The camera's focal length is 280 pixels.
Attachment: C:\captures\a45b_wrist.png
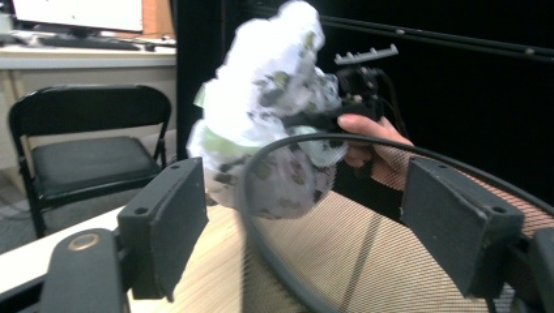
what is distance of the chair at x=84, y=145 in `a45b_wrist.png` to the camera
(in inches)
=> 45.4 inches.
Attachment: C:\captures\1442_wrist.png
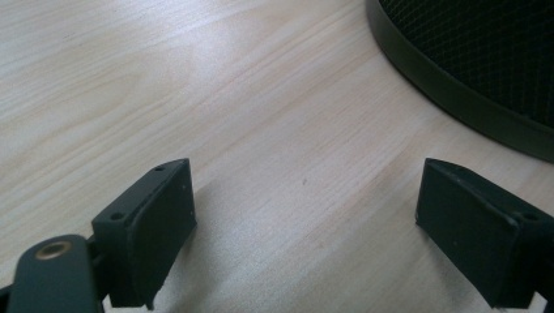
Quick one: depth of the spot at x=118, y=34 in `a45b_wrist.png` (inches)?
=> 65.5 inches.
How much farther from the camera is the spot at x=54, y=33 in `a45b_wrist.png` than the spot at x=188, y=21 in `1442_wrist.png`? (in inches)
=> 51.4 inches.
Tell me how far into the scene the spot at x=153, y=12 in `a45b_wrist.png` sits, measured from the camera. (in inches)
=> 72.8 inches.
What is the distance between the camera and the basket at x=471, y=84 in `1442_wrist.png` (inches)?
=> 4.8 inches.
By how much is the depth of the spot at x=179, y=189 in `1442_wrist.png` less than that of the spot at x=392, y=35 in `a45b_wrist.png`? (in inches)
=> 40.7 inches.
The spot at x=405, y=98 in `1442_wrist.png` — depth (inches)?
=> 5.4 inches.
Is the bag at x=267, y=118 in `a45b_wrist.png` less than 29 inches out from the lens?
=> Yes.
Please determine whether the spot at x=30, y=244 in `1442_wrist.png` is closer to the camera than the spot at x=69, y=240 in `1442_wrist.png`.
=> No.
